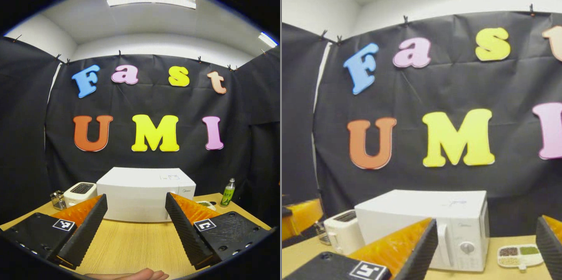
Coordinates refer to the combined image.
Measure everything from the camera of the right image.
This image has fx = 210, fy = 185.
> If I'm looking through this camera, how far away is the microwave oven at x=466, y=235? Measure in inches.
roughly 19 inches
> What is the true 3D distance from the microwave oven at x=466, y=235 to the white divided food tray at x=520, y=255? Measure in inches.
roughly 10 inches
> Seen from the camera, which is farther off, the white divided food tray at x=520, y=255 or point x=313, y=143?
point x=313, y=143
